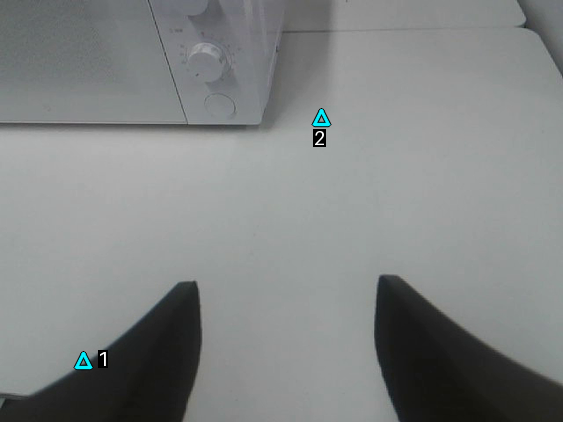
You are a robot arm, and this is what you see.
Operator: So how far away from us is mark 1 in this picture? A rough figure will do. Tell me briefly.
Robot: About 369 mm from the camera.
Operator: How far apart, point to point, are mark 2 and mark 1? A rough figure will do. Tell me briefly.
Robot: I'd say 365 mm.
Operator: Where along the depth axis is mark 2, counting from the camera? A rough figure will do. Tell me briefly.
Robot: That's 549 mm.
